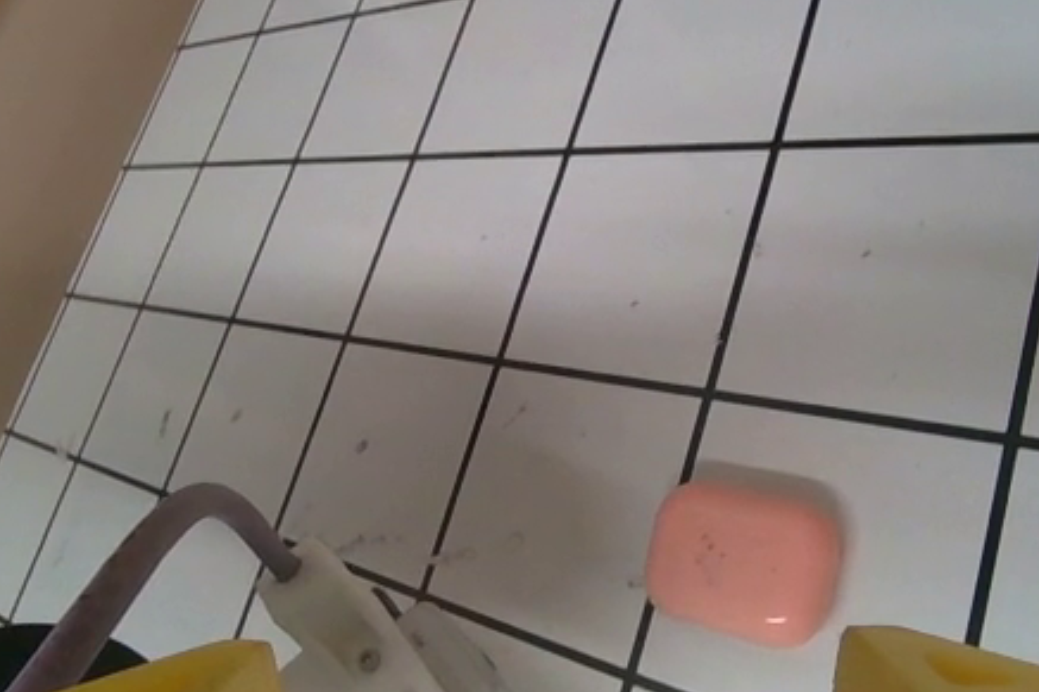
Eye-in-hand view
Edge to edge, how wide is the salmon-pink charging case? Roughly 2.3 inches
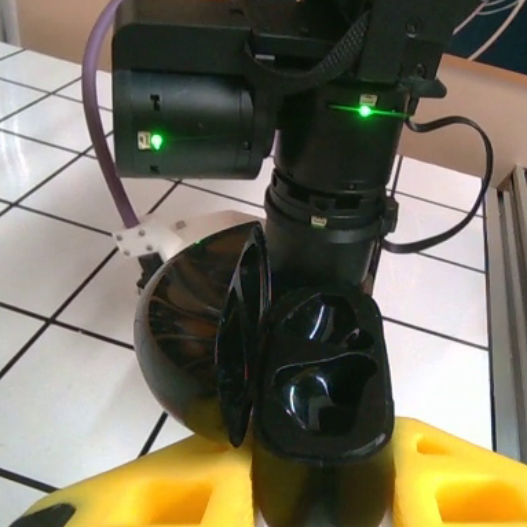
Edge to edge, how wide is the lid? Roughly 0.8 inches
